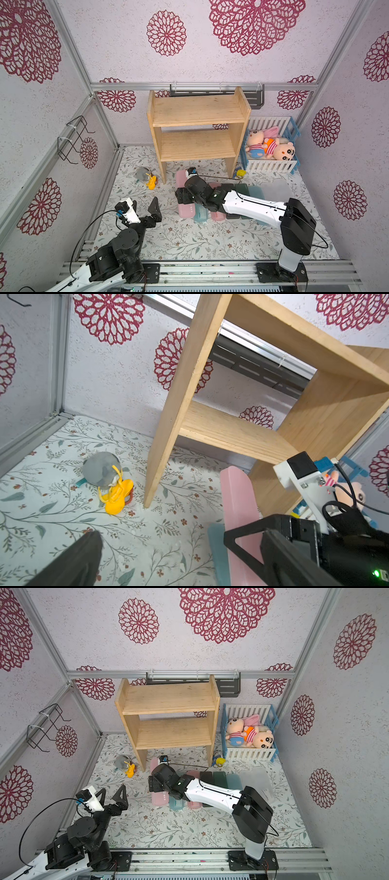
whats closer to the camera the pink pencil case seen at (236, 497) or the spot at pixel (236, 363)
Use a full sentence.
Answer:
Depth-wise, of the pink pencil case seen at (236, 497) and the spot at pixel (236, 363), the nearer is the pink pencil case seen at (236, 497).
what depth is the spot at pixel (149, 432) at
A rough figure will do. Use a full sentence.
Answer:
The range from the camera to the spot at pixel (149, 432) is 0.73 m.
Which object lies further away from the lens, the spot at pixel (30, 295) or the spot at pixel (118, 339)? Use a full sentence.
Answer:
Of the spot at pixel (30, 295) and the spot at pixel (118, 339), the one with the larger depth is the spot at pixel (118, 339).
